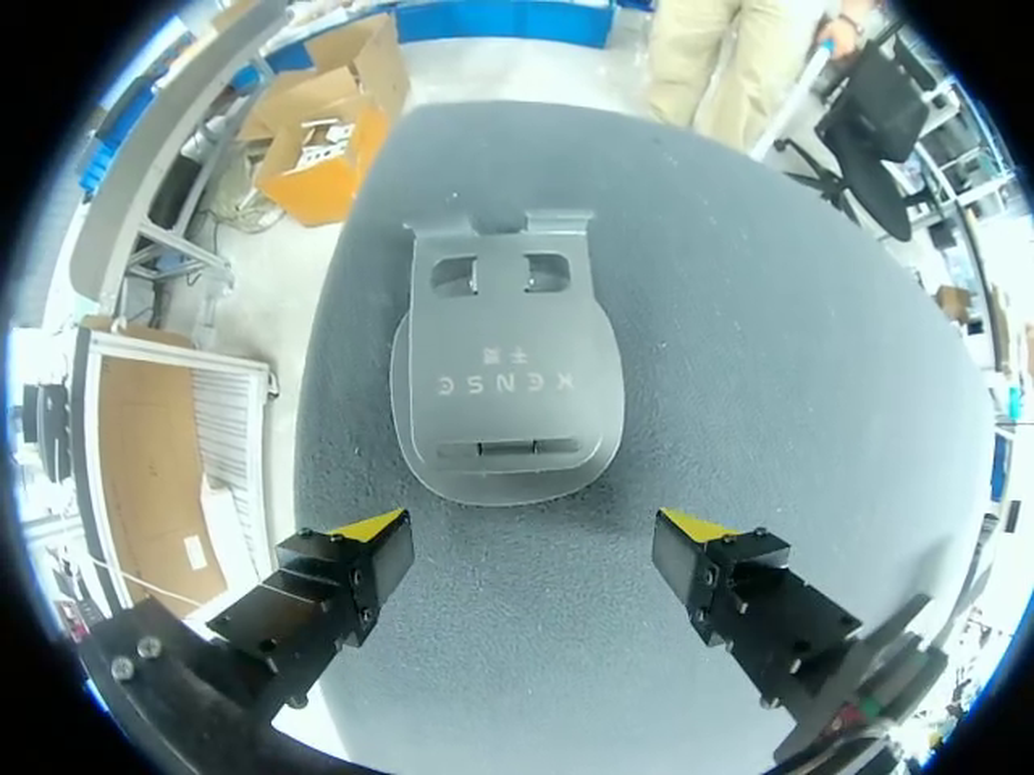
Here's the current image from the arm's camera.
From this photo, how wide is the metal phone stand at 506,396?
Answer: 8.6 centimeters wide.
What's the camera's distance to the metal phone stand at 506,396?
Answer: It's 10.2 centimeters away.
